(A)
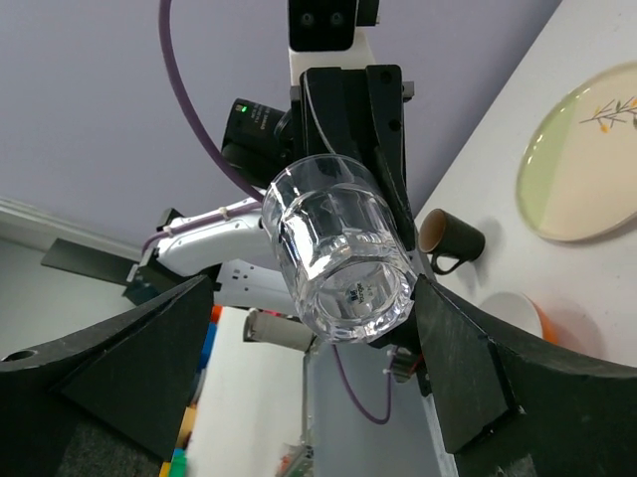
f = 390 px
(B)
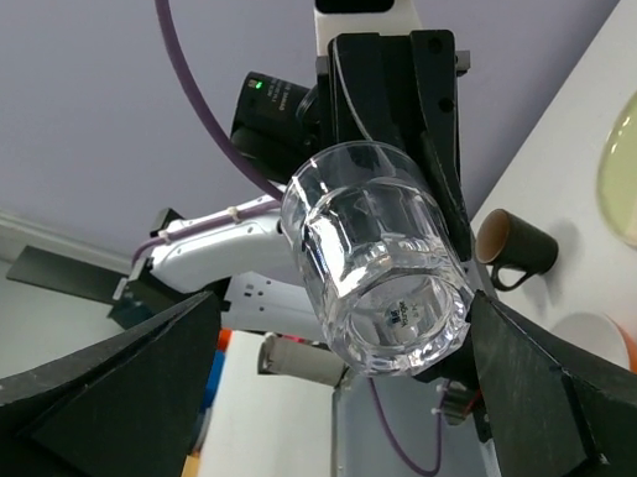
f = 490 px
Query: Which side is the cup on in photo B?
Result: right
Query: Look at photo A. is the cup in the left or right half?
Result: right
